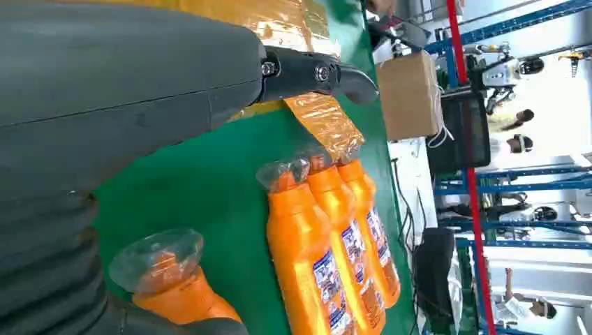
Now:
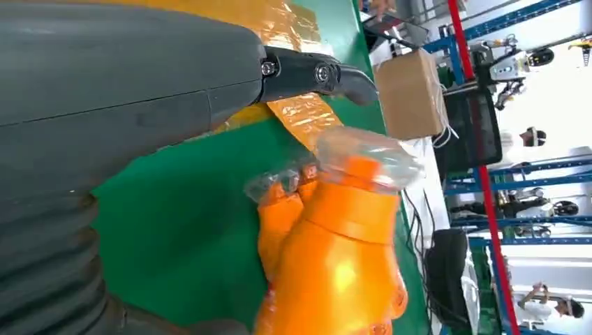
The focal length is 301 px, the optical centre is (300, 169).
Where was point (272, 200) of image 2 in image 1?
[283, 187]
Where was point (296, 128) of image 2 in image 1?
[306, 119]
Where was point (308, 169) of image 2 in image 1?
[317, 159]
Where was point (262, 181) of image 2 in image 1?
[274, 169]
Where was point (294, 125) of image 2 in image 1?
[304, 116]
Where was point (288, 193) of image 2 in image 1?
[299, 182]
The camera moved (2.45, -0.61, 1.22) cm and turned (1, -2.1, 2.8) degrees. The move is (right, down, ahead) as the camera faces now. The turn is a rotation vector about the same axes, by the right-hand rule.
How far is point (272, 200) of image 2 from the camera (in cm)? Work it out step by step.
In image 1: (283, 187)
Lens distortion: small
With the camera's turn undone = (283, 187) rotated by (-1, 2.1, -2.8) degrees = (295, 193)
Disparity in x = 295 - 272 = 23 px
Pixels from centre = 295 - 300 = -5 px
Depth = (focal length · move right - pixels from centre · move ahead) / disparity = (301 · 2.45 - (-5) · 1.22) / 23 = (737.45 - (-6.1)) / 23 = 743.55 / 23 = 32.3 cm
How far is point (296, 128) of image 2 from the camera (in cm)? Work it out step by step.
In image 1: (306, 119)
Lens distortion: small
With the camera's turn undone = (306, 119) rotated by (-1, 2.1, -2.8) degrees = (315, 124)
Disparity in x = 315 - 296 = 19 px
Pixels from centre = 315 - 300 = 15 px
Depth = (focal length · move right - pixels from centre · move ahead) / disparity = (301 · 2.45 - 15 · 1.22) / 19 = (737.45 - 18.3) / 19 = 719.15 / 19 = 37.9 cm
